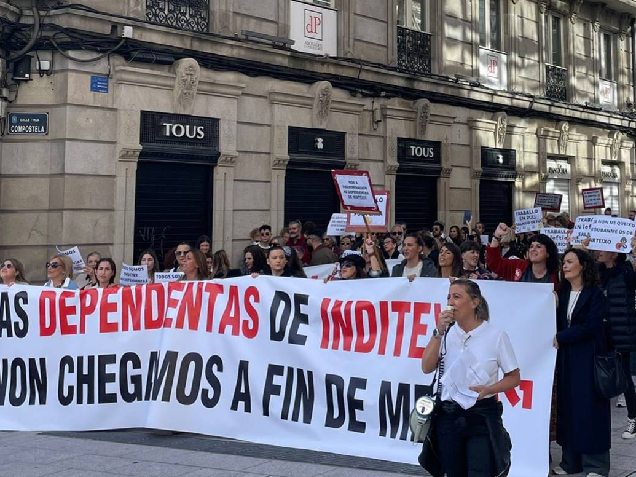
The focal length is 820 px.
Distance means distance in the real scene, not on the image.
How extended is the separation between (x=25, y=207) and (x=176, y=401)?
6153mm

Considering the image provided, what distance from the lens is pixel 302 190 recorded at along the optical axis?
50.9 feet

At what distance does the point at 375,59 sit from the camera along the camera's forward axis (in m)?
16.8

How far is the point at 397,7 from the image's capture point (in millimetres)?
17602

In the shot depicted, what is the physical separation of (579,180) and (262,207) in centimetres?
1235

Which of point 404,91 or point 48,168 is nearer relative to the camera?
point 48,168

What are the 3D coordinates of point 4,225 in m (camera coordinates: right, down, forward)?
(-4.57, -0.19, 11.94)

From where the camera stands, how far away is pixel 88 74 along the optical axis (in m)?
12.2

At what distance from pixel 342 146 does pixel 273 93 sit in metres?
2.09

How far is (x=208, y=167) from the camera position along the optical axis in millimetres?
13899

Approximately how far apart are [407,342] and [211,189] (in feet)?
26.9

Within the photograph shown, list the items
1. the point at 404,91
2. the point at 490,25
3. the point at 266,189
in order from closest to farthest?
the point at 266,189
the point at 404,91
the point at 490,25

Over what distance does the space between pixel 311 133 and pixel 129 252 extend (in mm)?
4554

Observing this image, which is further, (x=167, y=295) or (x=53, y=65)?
(x=53, y=65)

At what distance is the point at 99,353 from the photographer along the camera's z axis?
732cm

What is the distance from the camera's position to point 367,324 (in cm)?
644

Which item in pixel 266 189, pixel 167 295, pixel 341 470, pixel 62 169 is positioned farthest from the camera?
pixel 266 189

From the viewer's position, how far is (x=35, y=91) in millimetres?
12002

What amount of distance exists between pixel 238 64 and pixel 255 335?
318 inches

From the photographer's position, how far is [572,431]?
5.77 meters

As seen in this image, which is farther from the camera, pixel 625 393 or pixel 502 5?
pixel 502 5

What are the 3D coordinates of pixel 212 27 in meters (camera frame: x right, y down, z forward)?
(-1.77, -3.55, 13.86)

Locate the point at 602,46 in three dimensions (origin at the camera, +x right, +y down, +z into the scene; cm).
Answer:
(868, -586, 2522)
